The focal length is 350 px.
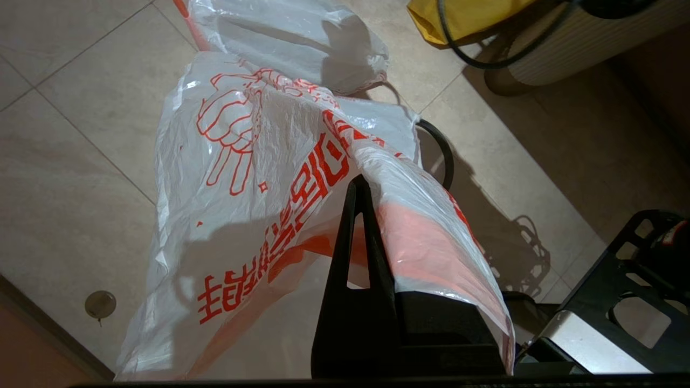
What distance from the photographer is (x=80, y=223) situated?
2.455 feet

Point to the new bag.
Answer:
(253, 178)

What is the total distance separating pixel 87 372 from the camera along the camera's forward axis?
2.343ft

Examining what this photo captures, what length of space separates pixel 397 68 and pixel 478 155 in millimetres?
315

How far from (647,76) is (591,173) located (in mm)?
320

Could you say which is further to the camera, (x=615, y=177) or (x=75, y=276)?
(x=615, y=177)

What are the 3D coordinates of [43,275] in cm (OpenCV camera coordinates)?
(-62.7, 15.9, 73.3)

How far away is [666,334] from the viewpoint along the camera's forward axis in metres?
0.46

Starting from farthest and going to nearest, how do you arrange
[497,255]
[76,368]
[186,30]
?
[497,255], [186,30], [76,368]

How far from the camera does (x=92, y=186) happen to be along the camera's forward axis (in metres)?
0.76

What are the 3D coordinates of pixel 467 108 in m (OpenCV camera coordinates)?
(0.330, -0.244, 0.936)

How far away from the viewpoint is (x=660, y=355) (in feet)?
1.49

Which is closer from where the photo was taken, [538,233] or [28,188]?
[28,188]

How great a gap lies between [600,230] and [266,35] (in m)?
1.03

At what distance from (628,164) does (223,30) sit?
3.774 feet

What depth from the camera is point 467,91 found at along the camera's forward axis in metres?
0.94

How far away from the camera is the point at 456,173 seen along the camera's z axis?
922mm

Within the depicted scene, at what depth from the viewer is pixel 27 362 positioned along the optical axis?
0.63 m
